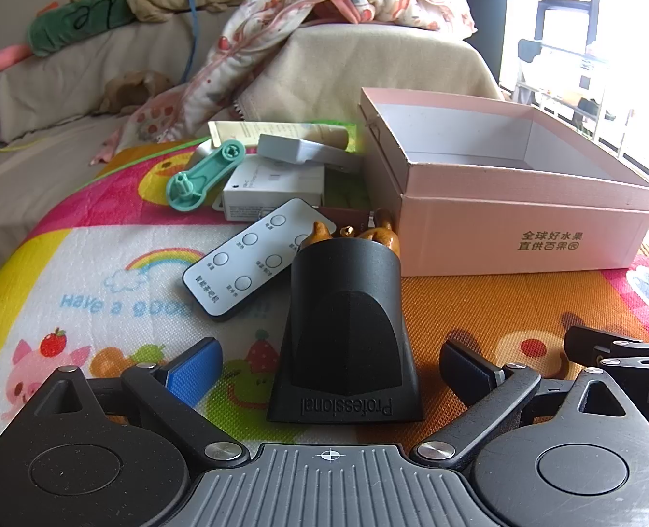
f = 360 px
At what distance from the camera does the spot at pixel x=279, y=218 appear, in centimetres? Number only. 21
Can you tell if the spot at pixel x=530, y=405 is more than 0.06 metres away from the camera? Yep
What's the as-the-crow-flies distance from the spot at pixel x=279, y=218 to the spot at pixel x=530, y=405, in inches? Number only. 6
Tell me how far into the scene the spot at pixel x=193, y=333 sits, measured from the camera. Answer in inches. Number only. 7
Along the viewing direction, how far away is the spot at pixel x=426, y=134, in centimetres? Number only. 33
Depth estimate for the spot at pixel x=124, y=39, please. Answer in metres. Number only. 0.80
